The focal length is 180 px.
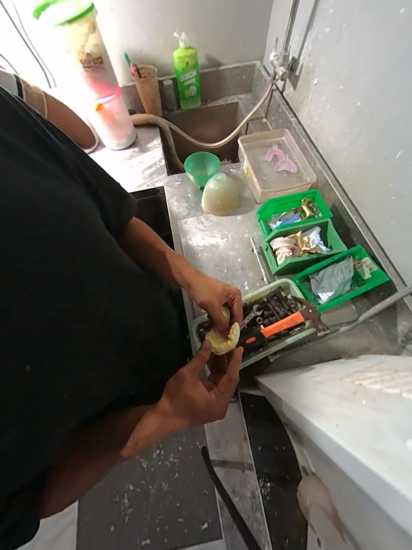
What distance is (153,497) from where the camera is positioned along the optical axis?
102.1cm

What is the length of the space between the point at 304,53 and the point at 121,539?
2266 mm

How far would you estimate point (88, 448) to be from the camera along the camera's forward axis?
0.261 metres

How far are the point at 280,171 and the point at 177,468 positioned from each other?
62.65 inches

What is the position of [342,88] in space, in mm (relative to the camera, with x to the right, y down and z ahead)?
(343, -467, 456)

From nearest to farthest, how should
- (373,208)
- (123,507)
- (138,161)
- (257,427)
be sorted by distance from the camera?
(257,427), (373,208), (138,161), (123,507)

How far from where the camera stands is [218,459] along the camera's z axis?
39.4 cm

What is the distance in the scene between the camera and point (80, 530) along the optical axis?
994 mm

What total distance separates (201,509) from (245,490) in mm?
1034

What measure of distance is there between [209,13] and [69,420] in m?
1.147

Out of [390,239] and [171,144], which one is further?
[171,144]

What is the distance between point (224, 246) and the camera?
564 mm

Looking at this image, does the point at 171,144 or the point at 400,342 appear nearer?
the point at 400,342

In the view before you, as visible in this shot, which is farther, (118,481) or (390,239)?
(118,481)

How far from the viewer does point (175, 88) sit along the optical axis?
2.607 feet

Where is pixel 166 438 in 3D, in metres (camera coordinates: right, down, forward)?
(-0.246, 1.018, 1.136)

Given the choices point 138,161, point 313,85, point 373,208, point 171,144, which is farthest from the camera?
point 171,144

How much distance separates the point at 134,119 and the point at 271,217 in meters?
0.757

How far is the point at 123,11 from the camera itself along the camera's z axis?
631mm

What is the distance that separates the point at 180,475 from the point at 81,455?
117.6 cm

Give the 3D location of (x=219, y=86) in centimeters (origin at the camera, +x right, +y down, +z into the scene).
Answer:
(6.6, -90.4, 87.5)

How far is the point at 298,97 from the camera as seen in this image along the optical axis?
2.114ft

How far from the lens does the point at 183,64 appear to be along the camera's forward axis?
0.718m
